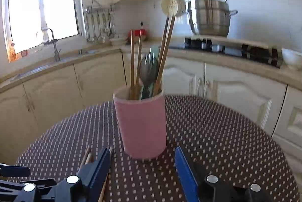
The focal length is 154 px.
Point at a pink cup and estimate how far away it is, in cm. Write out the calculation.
Position in the image: (141, 126)
Edges: (117, 123), (165, 121)
Size in the image = √((165 − 117)² + (123 − 121)²) = 48 px
Actual size ≈ 7.5 cm
Depth = focal length × actual size / size in the image = 154 × 7.5 / 48 = 24.1 cm
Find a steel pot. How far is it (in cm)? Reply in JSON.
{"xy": [210, 17], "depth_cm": 70.7}
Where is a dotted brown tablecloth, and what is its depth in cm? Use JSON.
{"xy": [216, 147], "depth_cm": 25.0}
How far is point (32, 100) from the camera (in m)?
0.919
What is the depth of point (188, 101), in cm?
42.1
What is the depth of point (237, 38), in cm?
89.5
